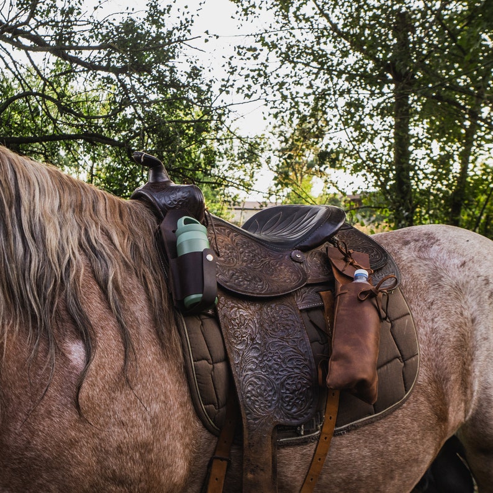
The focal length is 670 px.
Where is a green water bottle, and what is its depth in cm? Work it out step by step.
Pixel: (189, 245)
Opposite edges: (189, 217), (192, 306)
Span in the image = sqrt((192 - 189)**2 + (306 - 217)**2) = 89 px
True span ~ 19.7 cm
Distance = focal length * true span / span in the image = 670 * 19.7 / 89 = 148.3 cm
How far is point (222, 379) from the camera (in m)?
1.48
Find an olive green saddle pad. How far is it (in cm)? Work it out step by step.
Pixel: (312, 315)
Opposite edges: (187, 372), (416, 363)
Span in the image = sqrt((416 - 187)**2 + (372 - 363)**2) = 229 px
True span ~ 54.8 cm
Distance = focal length * true span / span in the image = 670 * 54.8 / 229 = 160.3 cm
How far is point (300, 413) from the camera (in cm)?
152.7
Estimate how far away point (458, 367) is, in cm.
178.8
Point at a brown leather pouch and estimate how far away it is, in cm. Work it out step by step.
Pixel: (354, 328)
Opposite edges: (349, 251), (359, 398)
Span in the image = sqrt((359 - 349)**2 + (398 - 251)**2) = 147 px
True span ~ 33.9 cm
Distance = focal length * true span / span in the image = 670 * 33.9 / 147 = 154.5 cm
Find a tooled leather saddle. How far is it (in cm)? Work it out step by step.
Pixel: (261, 312)
Opposite edges: (154, 158), (273, 490)
Span in the image = sqrt((273 - 154)**2 + (490 - 158)**2) = 353 px
True span ~ 82.4 cm
Distance = focal length * true span / span in the image = 670 * 82.4 / 353 = 156.4 cm
